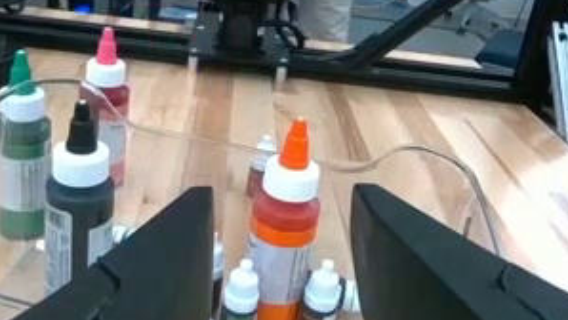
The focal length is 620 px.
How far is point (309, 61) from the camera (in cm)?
77.5
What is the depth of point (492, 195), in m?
0.542
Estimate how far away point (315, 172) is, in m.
0.311
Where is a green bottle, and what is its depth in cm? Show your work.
Location: (21, 124)
Edges: (22, 50), (22, 239)
Span in the image = 239 - 50 = 189 px
Physical span ~ 12.0 cm
Distance from the camera = focal length * physical span / span in the image = 620 * 12.0 / 189 = 39.4 cm
